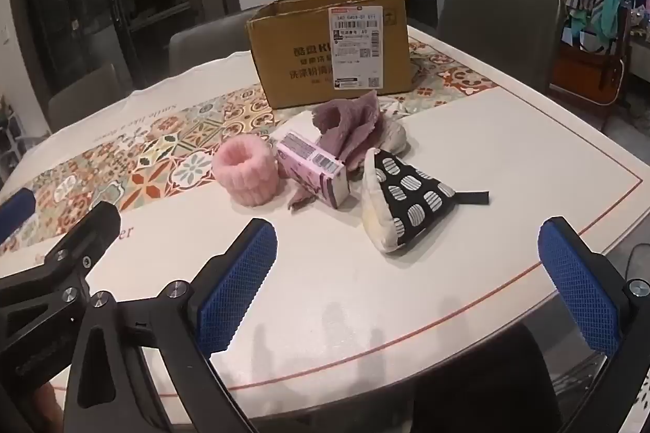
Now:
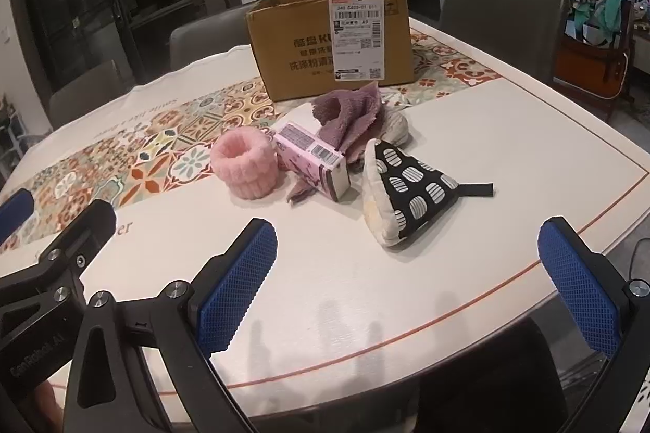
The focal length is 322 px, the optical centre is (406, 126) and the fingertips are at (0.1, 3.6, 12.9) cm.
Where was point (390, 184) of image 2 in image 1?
[389, 193]
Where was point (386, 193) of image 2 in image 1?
[385, 202]
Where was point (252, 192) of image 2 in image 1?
[253, 199]
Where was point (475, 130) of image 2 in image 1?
[471, 139]
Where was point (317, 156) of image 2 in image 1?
[318, 164]
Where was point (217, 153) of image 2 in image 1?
[219, 161]
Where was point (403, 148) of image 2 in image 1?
[401, 156]
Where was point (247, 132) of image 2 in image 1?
[248, 140]
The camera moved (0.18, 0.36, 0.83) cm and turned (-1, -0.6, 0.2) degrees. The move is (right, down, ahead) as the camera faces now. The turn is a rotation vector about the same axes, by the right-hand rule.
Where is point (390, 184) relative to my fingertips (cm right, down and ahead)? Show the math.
Same point in image 1: (389, 193)
Lens distortion: small
Corrected for the turn = (389, 193) rotated by (1, 0.6, -0.2) degrees = (393, 187)
Shift in x = 393 - 390 = 3 px, too small to triangulate
Depth: about 24.2 cm
Right of the camera = (x - centre x) * depth / focal length = (390 - 406) * 24.2 / 322 = -1.2 cm
Down from the camera = (y - centre y) * depth / focal length = (184 - 126) * 24.2 / 322 = 4.4 cm
Offset = (right, down, depth) - fingertips = (-1.2, 4.4, 24.2) - (0.1, 3.6, 12.9) = (-1.3, 0.8, 11.3) cm
If I closed now, would that point be between the fingertips? no
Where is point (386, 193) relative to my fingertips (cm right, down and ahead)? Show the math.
Same point in image 1: (385, 202)
Lens distortion: small
Corrected for the turn = (385, 202) rotated by (1, 0.6, -0.2) degrees = (389, 196)
Shift in x = 389 - 386 = 3 px, too small to triangulate
Depth: about 23.3 cm
Right of the camera = (x - centre x) * depth / focal length = (386 - 406) * 23.3 / 322 = -1.4 cm
Down from the camera = (y - centre y) * depth / focal length = (193 - 126) * 23.3 / 322 = 4.8 cm
Offset = (right, down, depth) - fingertips = (-1.4, 4.8, 23.3) - (0.1, 3.6, 12.9) = (-1.5, 1.2, 10.4) cm
If I closed now, would that point be between the fingertips? no
